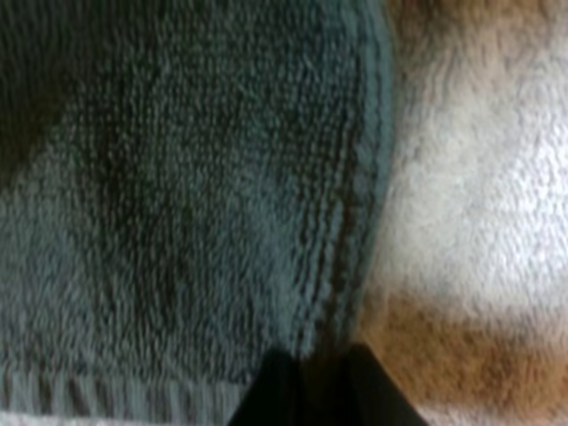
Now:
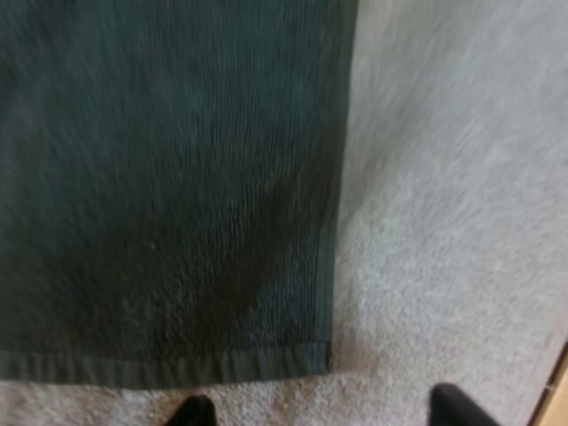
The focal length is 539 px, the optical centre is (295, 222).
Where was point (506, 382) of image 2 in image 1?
out of view
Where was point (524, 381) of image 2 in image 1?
out of view
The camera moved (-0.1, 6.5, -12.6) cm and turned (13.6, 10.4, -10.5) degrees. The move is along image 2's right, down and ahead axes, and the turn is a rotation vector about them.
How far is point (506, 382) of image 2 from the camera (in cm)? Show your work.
In image 1: out of view, so can't triangulate
Depth by eye ≈ 23.3 cm
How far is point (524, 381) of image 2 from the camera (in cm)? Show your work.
In image 1: out of view, so can't triangulate
Depth by eye ≈ 23.4 cm
